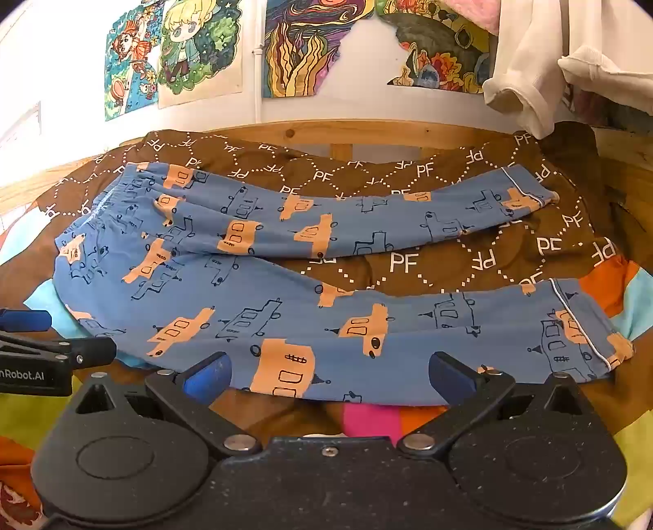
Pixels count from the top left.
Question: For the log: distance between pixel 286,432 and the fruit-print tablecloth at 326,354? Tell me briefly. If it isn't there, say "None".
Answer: None

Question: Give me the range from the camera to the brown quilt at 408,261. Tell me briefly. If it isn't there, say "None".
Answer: The camera sees the brown quilt at 408,261 at a depth of 34.6 cm.

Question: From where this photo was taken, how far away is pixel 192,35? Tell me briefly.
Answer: Pixel 192,35 sits 53.5 cm from the camera.

